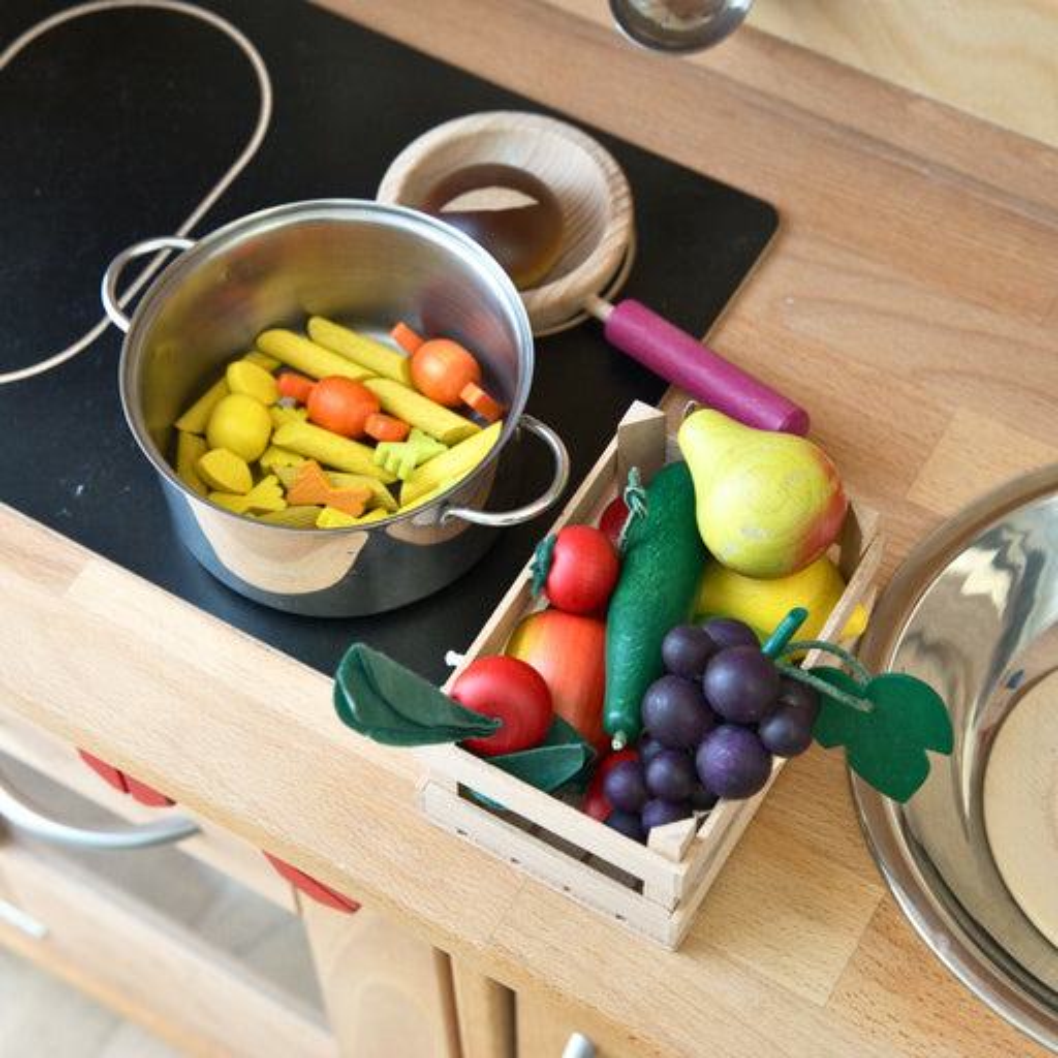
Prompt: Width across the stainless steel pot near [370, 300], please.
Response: 12.9 cm

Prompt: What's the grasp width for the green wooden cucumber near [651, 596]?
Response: 2.3 cm

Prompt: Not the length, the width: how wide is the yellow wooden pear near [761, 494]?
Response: 4.2 cm

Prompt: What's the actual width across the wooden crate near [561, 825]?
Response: 9.3 cm

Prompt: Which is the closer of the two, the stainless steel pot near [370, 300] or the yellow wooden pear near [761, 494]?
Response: the yellow wooden pear

